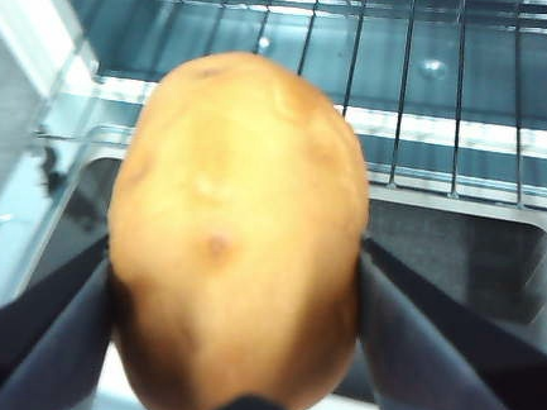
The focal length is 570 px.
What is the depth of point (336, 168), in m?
0.113
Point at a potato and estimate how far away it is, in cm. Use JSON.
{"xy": [239, 209], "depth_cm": 9.9}
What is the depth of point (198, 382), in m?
0.096
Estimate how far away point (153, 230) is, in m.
0.102
